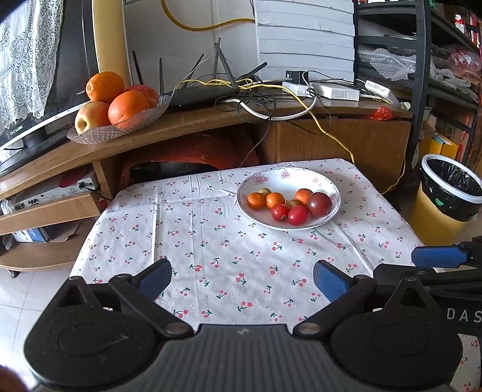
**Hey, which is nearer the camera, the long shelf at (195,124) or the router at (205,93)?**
That would be the long shelf.

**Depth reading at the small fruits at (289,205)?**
Estimated at 36.6 cm.

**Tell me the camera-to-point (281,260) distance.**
I'd say 31.2 cm.

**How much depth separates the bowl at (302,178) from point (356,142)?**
Roughly 6.8 cm farther from the camera.

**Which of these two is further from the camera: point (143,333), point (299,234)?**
The farther one is point (299,234).

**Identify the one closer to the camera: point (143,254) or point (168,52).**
Point (143,254) sits closer.

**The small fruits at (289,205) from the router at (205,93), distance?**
Just about 36.4 cm.

